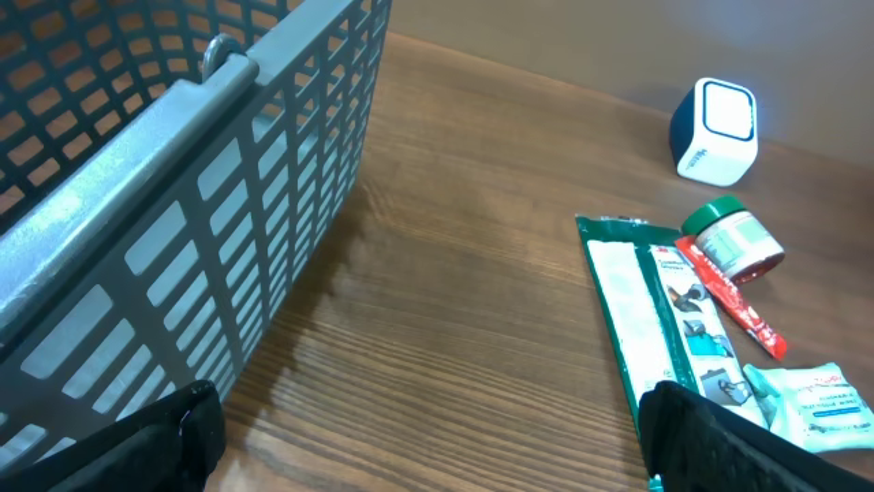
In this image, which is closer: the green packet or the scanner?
green packet
